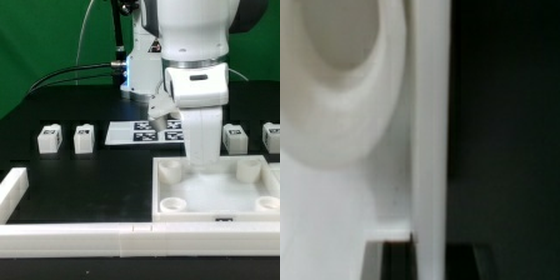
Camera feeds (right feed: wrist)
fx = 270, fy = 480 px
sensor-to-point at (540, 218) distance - 121 millimetres
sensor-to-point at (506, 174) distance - 114 millimetres
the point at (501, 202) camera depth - 117 millimetres
